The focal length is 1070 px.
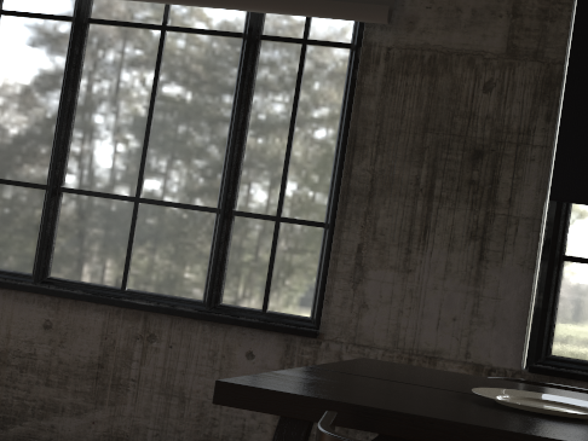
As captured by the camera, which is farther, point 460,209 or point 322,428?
point 460,209

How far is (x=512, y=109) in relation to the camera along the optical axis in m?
5.72

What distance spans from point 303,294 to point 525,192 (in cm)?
140

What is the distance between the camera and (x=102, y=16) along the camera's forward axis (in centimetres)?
668

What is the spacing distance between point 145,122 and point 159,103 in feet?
0.46

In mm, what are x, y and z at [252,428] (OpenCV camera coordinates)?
(-230, 1164, 6045)

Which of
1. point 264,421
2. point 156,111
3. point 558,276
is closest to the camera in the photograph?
point 558,276

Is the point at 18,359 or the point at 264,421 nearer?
the point at 264,421

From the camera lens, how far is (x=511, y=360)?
221 inches

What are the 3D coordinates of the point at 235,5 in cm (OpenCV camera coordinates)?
(-32, -121, 614)

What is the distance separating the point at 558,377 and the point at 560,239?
739 millimetres

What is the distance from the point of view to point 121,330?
635 centimetres

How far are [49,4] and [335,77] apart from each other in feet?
6.26

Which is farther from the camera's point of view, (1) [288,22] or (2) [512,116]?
(1) [288,22]

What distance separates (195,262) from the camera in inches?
250

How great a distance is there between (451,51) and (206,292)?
6.47 ft

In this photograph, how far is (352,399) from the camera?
10.1 ft

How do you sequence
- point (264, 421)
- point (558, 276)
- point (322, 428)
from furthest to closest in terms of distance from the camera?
point (264, 421) > point (558, 276) > point (322, 428)

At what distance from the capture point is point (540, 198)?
562 centimetres

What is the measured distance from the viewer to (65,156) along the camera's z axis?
263 inches

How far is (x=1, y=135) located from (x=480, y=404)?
433 cm

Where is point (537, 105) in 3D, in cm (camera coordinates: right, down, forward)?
(131, -62, 567)

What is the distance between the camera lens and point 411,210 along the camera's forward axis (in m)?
5.85
